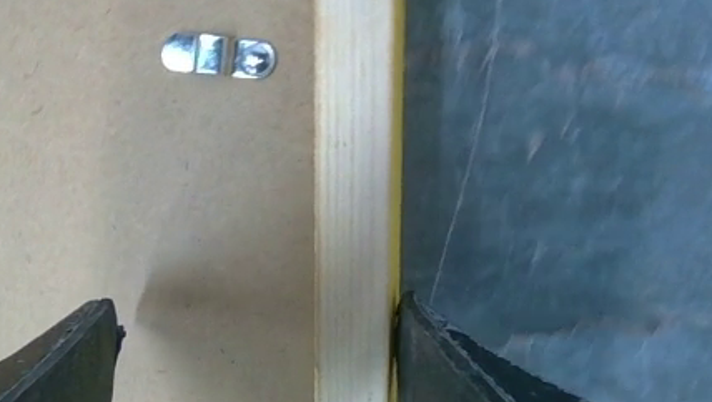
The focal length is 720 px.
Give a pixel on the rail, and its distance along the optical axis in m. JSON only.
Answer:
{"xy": [355, 163], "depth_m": 0.148}

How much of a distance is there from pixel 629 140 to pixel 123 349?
121 millimetres

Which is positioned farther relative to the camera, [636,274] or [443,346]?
[636,274]

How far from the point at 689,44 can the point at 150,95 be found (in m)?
0.110

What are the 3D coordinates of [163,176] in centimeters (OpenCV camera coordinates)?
(-4.4, -0.6, 16.2)

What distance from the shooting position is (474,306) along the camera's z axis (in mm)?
157

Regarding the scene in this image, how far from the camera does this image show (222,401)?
0.543 feet

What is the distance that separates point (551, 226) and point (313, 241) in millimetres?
49

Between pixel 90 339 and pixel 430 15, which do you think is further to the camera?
pixel 430 15

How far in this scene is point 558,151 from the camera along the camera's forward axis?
0.151 m

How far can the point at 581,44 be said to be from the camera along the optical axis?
0.149 m

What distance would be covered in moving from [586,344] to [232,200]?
81mm

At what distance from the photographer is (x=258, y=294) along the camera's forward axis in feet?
0.531

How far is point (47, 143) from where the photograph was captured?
0.165m

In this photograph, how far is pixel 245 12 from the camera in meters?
0.156

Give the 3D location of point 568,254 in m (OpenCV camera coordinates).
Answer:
(0.043, 0.011, 0.153)

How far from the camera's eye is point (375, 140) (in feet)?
0.483
